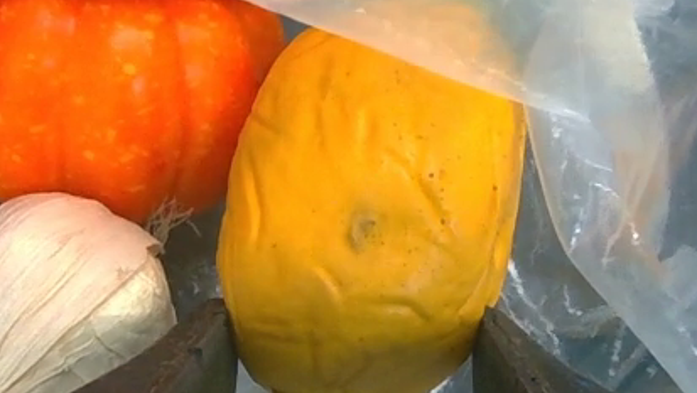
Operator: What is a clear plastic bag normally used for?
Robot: It is used for holding, carrying or storing things.
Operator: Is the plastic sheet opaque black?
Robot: No, it's clear and translucent.
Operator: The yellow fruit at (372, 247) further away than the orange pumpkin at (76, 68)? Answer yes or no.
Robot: no
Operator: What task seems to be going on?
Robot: Gripping a yellow fruit or vegetable
